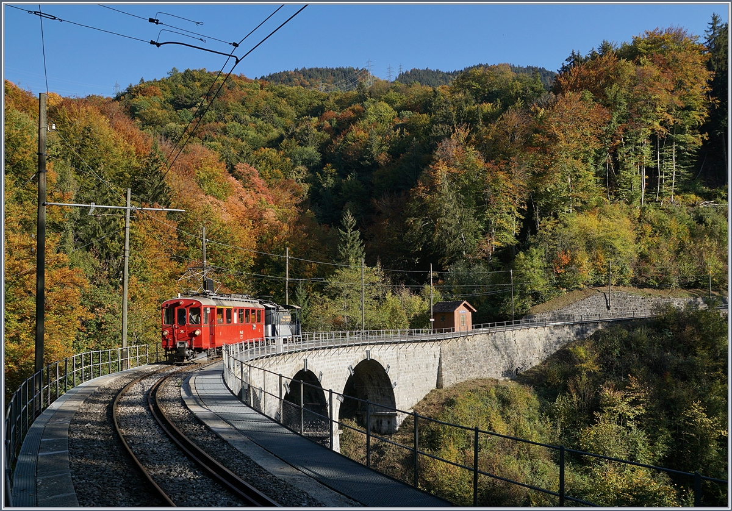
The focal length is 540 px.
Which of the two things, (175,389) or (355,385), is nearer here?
(175,389)

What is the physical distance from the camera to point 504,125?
61.5m

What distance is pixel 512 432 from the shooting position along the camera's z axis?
33.7 m

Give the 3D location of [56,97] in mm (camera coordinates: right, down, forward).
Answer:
(-30676, -15625, 53406)

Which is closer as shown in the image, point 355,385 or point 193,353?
point 193,353

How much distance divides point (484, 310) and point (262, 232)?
23.6 meters

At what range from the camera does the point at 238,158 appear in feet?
224

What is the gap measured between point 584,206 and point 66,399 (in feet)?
176

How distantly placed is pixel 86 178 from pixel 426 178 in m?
33.5

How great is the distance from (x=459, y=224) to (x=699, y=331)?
23.4m

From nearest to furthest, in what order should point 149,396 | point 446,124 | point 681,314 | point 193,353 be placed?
point 149,396, point 193,353, point 681,314, point 446,124

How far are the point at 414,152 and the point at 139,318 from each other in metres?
44.0

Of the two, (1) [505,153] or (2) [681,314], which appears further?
(1) [505,153]

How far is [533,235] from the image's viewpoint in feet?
186

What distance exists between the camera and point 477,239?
56.8 m

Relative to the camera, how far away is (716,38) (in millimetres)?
76000

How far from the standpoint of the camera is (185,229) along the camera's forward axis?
4741 centimetres

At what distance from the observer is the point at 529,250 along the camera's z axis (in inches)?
2078

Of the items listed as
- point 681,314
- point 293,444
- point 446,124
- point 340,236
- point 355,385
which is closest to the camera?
point 293,444

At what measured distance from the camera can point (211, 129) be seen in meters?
78.8

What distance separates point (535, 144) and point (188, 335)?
151ft

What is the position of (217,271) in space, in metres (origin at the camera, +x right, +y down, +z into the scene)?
(-13.52, 1.47, 49.06)

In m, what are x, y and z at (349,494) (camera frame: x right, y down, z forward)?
(-0.24, 3.35, 7.55)
